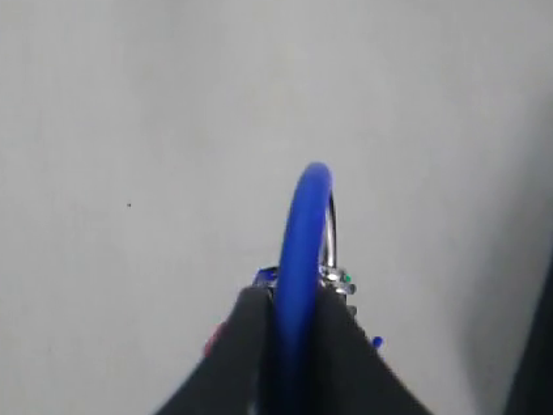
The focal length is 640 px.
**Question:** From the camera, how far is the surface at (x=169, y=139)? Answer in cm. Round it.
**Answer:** Roughly 39 cm

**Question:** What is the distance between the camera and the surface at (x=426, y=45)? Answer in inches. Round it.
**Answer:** Roughly 17 in

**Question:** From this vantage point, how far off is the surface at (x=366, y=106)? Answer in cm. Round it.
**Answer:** Roughly 41 cm

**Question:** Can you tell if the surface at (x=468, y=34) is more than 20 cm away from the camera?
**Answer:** Yes

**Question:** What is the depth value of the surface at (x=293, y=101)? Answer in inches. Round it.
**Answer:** Roughly 16 in

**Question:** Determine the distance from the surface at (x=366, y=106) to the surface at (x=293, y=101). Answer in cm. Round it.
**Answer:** Roughly 5 cm

